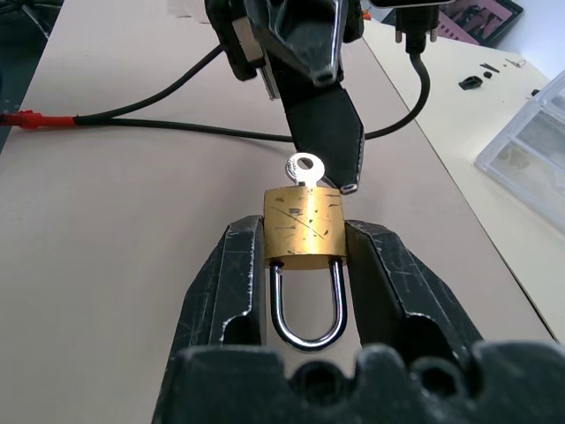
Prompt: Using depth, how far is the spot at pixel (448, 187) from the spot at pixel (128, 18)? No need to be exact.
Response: about 0.38 meters

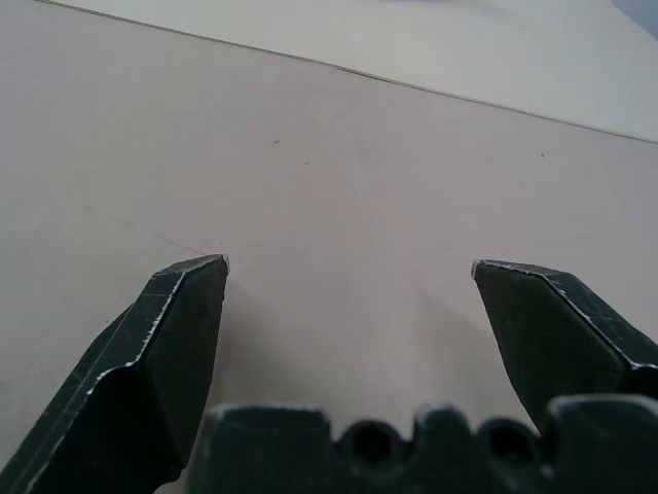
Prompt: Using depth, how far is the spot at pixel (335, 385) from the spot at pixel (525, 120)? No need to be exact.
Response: about 0.19 meters

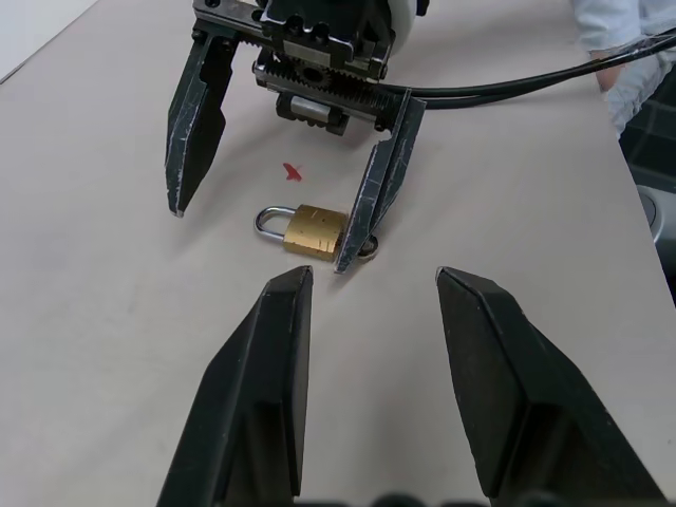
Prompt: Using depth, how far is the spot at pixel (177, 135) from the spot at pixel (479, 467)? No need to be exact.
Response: about 0.14 meters

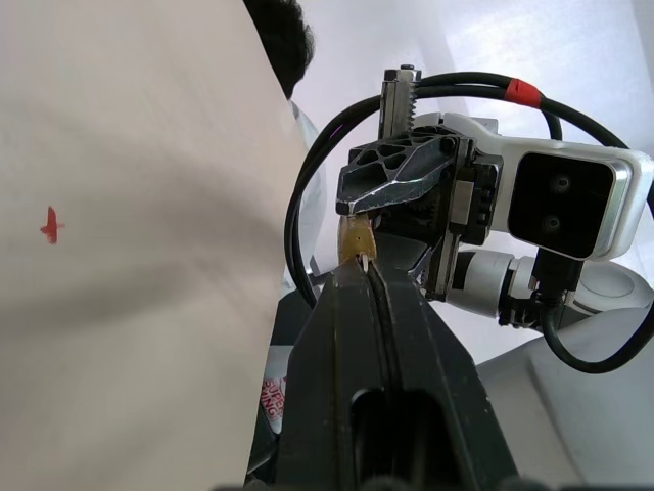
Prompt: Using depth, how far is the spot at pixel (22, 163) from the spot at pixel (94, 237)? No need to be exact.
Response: about 0.04 meters

